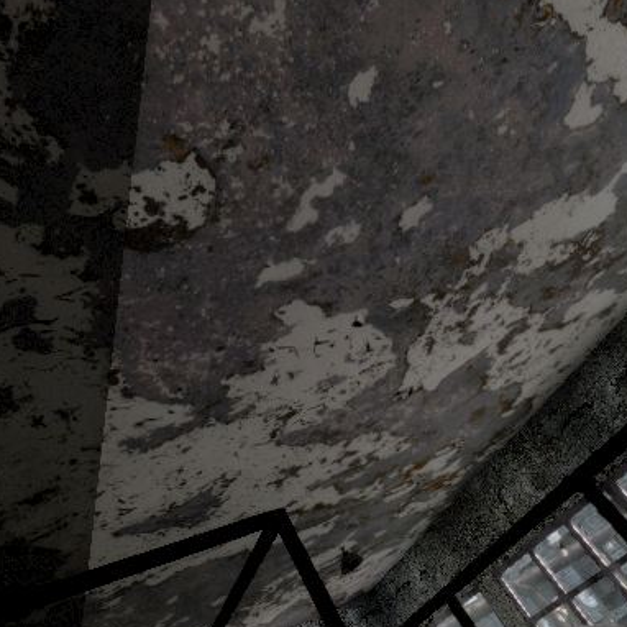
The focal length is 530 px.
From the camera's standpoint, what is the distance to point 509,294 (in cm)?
679

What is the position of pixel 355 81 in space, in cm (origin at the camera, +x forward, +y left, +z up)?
(362, -27, 151)

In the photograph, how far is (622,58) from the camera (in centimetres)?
479

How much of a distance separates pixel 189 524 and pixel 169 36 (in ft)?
19.2

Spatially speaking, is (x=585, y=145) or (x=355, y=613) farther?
(x=355, y=613)

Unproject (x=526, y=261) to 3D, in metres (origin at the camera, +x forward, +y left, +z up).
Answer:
(6.41, -2.54, 0.59)

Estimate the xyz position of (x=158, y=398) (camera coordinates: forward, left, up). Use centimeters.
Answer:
(475, 143, -79)

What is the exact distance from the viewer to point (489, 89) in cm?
426

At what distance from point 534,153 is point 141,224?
3659 mm

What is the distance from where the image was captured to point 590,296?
26.7ft

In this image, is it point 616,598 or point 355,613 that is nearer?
point 355,613

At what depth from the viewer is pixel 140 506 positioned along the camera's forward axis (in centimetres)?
587

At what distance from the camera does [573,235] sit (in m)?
6.55

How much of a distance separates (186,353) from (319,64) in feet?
8.15

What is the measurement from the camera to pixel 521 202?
5.52 metres

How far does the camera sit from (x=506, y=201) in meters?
5.37

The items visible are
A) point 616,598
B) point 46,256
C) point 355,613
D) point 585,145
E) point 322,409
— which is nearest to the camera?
point 46,256

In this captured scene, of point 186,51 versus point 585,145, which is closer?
point 186,51

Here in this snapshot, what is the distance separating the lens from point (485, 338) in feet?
24.1

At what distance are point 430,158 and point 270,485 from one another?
4838 millimetres

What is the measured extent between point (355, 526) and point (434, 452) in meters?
2.41

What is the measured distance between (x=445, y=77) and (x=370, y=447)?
5.52 m

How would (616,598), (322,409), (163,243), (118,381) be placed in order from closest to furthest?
(163,243) < (118,381) < (322,409) < (616,598)
